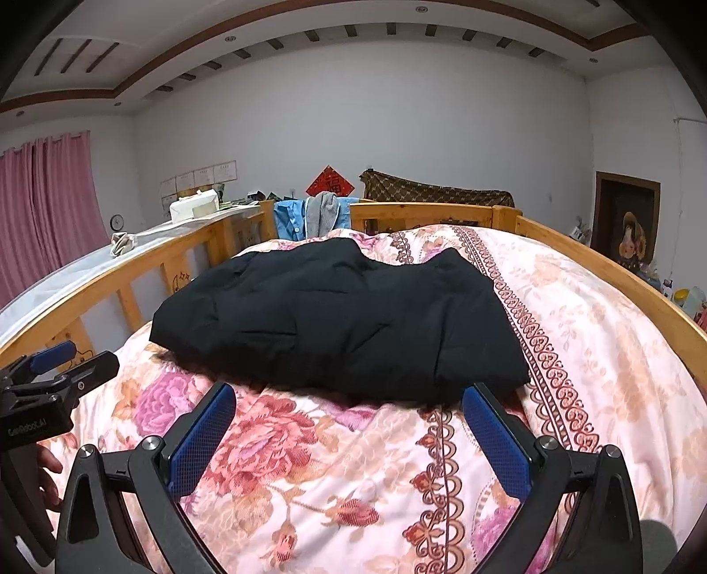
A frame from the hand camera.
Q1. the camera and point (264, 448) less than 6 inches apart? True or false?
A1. false

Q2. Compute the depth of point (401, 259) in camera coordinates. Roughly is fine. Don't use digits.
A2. twenty-five inches

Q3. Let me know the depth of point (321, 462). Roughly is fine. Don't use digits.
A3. eight inches

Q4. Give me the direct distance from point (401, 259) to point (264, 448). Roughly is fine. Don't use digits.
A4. twenty-one inches

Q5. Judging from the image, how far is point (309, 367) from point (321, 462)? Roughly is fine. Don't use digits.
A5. four inches

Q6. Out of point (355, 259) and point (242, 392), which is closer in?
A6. point (242, 392)

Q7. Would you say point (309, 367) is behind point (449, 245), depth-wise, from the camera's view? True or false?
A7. false

